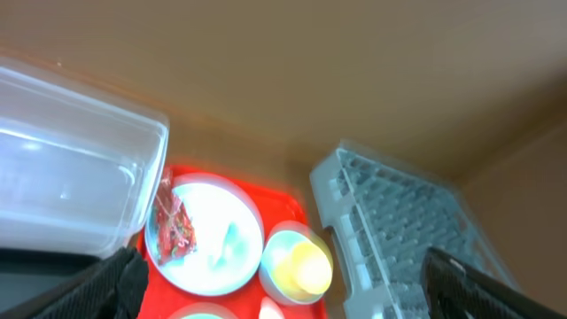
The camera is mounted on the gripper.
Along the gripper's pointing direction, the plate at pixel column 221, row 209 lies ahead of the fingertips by 34.2 cm.
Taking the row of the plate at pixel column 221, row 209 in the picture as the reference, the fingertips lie below it.
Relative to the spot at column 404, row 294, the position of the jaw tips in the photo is higher.
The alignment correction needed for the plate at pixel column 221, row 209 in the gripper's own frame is 10.9 cm left and 22.6 cm down.
